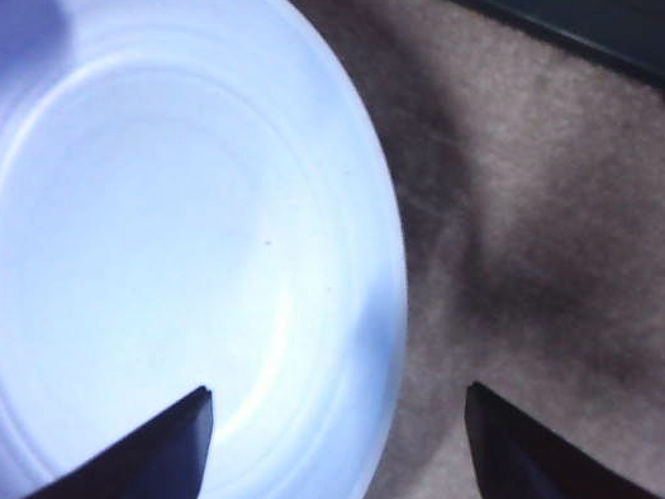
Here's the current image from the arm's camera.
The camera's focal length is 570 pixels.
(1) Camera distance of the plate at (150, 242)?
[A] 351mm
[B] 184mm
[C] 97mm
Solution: [B] 184mm
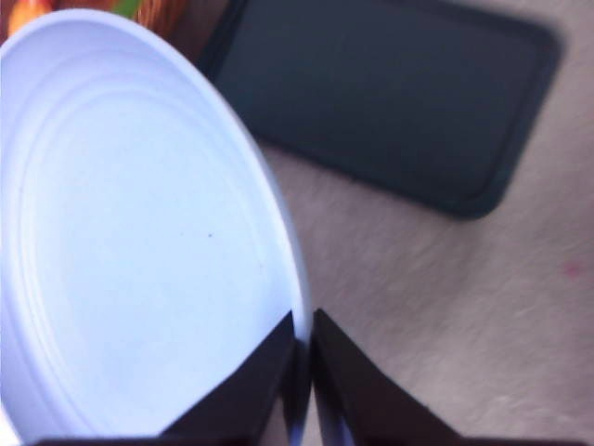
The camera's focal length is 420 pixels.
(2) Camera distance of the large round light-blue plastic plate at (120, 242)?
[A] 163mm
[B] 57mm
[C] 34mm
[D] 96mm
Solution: [A] 163mm
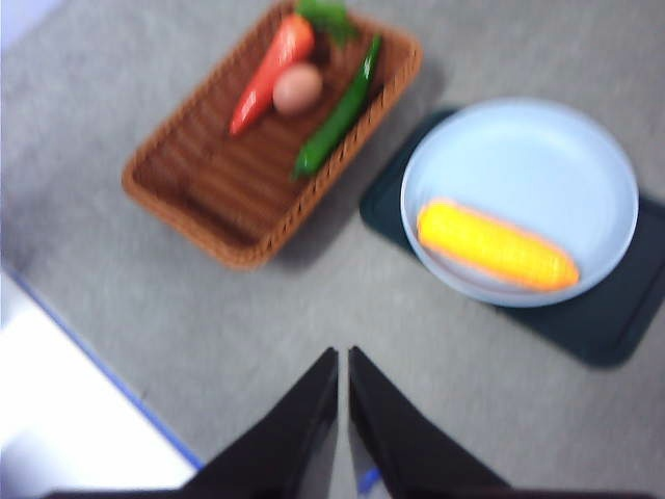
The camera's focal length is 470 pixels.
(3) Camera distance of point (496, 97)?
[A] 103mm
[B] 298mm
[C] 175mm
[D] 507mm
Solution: [D] 507mm
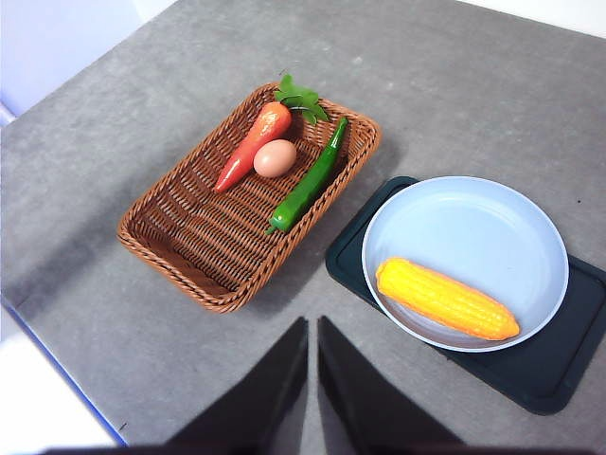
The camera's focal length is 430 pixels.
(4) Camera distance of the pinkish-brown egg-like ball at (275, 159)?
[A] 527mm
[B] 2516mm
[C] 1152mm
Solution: [A] 527mm
